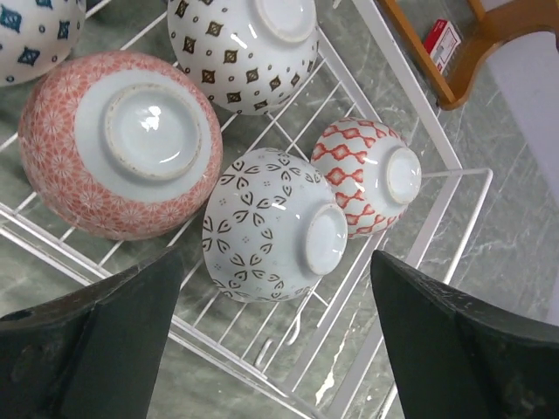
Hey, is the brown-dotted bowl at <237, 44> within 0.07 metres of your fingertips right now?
No
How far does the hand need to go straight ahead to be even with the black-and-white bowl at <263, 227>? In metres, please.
Looks like 0.043 metres.
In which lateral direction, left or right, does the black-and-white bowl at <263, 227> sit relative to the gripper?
Left, no doubt.
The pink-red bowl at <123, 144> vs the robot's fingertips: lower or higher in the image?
In the image, the pink-red bowl at <123, 144> appears higher than the robot's fingertips.
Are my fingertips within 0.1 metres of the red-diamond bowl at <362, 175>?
No
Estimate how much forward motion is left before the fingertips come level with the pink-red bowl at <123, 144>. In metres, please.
Approximately 0.047 metres.
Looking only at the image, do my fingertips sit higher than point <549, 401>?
Yes.
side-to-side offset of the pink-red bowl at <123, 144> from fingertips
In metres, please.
0.076 metres left to line up with the pink-red bowl at <123, 144>.
